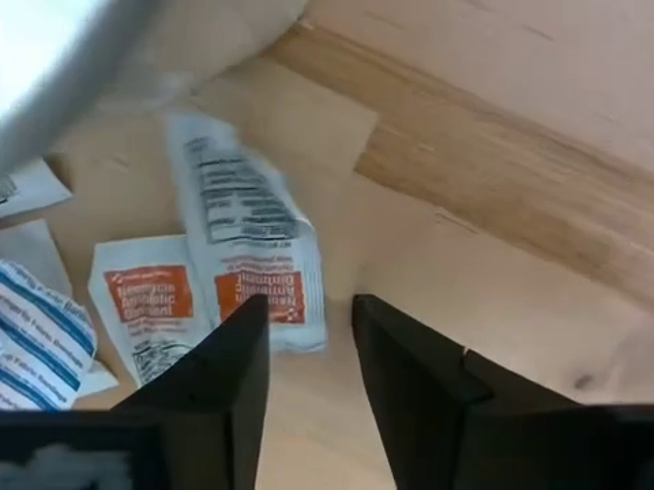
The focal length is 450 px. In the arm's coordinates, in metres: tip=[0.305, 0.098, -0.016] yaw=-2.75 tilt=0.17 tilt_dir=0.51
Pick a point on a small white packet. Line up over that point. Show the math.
Small white packet: pixel (32, 380)
Spot straight below the gripper: (324, 318)
Error right in the picture ≈ -0.071 m
Error up in the picture ≈ -0.016 m
Picture right, in the arm's axes = (cos(yaw), sin(yaw)) = (cos(-2.75), sin(-2.75)) = (-0.924, -0.382)
Picture up, in the arm's axes = (-sin(yaw), cos(yaw)) = (0.382, -0.924)
Move = error right · picture right + error up · picture up = -0.071 · (-0.924, -0.382) + (-0.016) · (0.382, -0.924) = (0.059, 0.042) m
Goal = tip + move = (0.305, 0.098) + (0.059, 0.042) = (0.364, 0.140) m
Distance to move = √(0.059² + 0.042²) = 0.072 m
Already lined up (within 0.02 m)? 0.072 ≥ 0.02, so no
